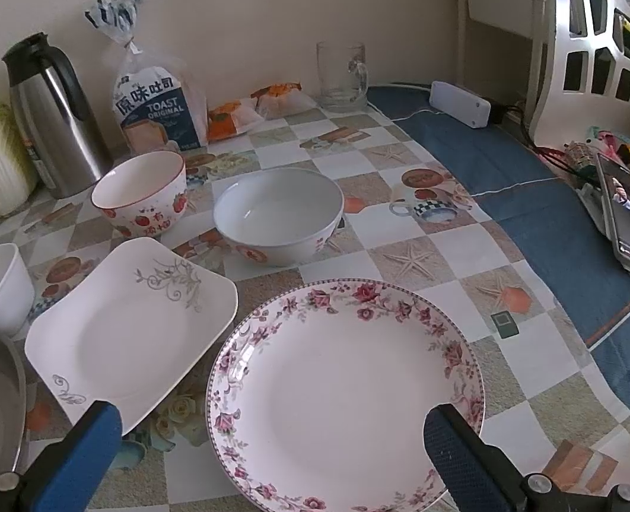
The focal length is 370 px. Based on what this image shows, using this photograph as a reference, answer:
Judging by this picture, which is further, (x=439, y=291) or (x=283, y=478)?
(x=439, y=291)

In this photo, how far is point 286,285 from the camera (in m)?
0.319

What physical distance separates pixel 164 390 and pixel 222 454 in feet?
0.215

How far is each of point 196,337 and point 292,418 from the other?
0.321 ft

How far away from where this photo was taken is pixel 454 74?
68.4cm

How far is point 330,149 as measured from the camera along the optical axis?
0.491m

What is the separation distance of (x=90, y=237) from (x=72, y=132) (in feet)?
0.663

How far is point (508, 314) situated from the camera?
28.2 centimetres

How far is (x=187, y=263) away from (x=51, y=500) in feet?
0.893

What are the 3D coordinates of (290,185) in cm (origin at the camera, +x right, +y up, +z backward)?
(-2.3, 6.9, -35.6)

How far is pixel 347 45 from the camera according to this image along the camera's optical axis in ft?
1.752

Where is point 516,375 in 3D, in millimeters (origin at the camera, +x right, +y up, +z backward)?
(159, -86, -241)

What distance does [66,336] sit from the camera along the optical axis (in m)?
0.273

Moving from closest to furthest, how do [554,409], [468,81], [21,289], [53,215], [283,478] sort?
[283,478], [554,409], [21,289], [53,215], [468,81]

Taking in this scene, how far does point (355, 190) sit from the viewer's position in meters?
0.416

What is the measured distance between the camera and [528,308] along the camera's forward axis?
28.4 centimetres

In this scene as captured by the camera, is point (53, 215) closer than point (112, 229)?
No

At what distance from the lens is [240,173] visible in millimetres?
463

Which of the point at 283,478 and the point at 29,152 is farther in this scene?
the point at 29,152

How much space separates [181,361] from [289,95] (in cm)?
48.5

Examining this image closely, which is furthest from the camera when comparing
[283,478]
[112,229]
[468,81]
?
[468,81]

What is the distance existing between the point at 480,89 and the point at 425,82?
134mm

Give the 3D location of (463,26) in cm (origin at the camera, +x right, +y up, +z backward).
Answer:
(31.4, 47.3, -59.6)
